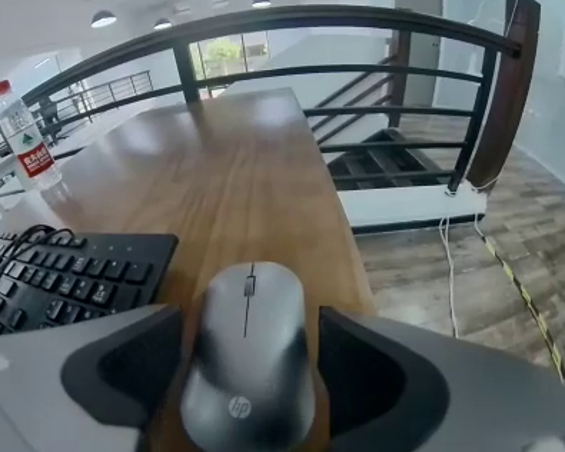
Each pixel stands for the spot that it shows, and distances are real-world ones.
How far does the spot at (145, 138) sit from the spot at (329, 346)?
52.8 cm
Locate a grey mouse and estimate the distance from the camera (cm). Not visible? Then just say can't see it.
(248, 365), 7.6 cm
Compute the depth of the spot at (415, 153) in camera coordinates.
161.6 cm
